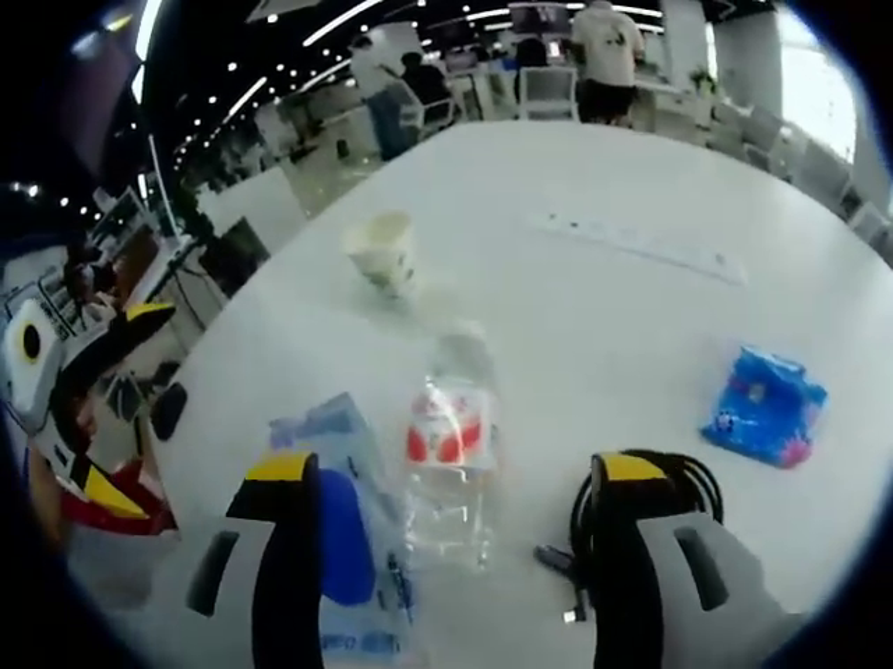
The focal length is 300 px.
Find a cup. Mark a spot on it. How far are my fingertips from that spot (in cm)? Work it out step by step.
Where the fingertips would meet: at (477, 449), depth ≈ 12.8 cm
Cup: at (380, 247), depth ≈ 24.4 cm
Ahead = object depth - fingertip depth = 24.4 - 12.8 = 11.6 cm
Right of the fingertips ≈ -7.4 cm
Down from the fingertips ≈ -12.6 cm
Straight-line distance = √(ahead² + right² + down²) = √(11.6² + (-7.4)² + (-12.6)²) = 18.7 cm
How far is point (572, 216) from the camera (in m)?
0.341
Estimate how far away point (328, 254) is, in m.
0.422
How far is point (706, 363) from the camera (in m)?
0.180
